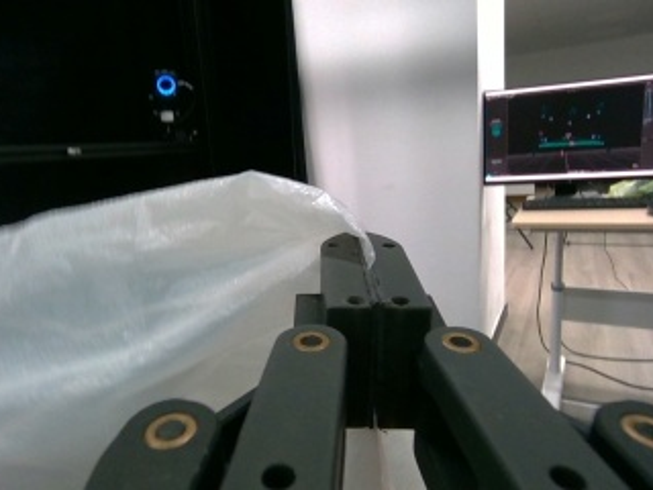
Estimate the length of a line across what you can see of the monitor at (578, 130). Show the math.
Physical size ≈ 33.8 cm
Edge pixels: (576, 81), (580, 177)
Size in the image = √((580 − 576)² + (177 − 81)²) = 96 px
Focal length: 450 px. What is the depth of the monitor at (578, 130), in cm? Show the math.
Depth = focal length × physical size / size in the image = 450 × 33.8 / 96 = 158.4 cm
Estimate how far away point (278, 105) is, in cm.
154.8
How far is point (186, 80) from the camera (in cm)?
149.6
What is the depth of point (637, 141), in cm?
151.6
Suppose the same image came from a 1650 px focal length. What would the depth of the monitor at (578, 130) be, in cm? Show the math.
Depth = focal length × physical size / size in the image = 1650 × 33.8 / 96 = 580.9 cm
